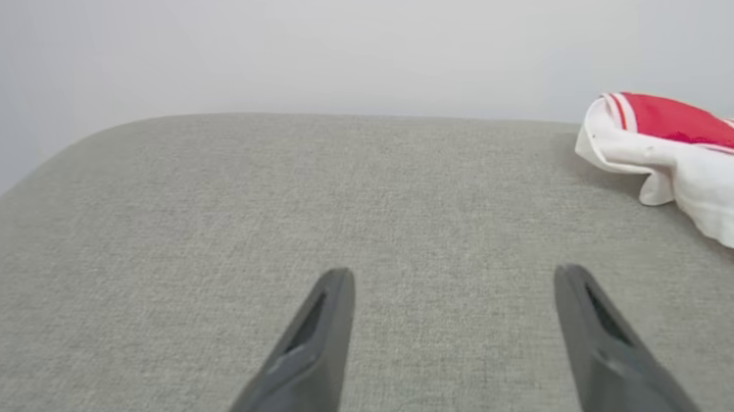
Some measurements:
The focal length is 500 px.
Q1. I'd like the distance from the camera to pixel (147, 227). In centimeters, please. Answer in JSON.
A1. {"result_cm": 31.3}

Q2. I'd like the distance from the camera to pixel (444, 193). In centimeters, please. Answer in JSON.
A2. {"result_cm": 30.3}

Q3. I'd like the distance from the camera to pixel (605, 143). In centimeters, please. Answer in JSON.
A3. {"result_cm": 27.7}

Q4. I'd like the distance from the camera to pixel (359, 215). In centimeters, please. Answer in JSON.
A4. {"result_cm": 29.2}

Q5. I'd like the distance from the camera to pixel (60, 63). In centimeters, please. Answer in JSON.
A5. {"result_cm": 58.3}

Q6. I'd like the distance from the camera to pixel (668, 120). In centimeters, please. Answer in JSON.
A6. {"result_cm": 30.0}

